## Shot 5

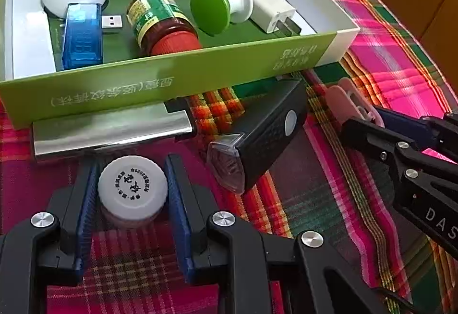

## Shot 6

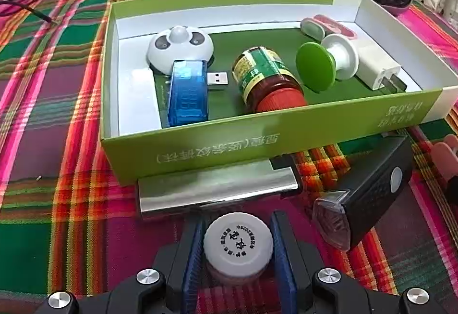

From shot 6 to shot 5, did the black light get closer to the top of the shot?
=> yes
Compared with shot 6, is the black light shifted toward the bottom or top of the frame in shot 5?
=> top
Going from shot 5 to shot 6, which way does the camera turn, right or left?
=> left
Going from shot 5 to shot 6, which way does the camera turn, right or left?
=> left
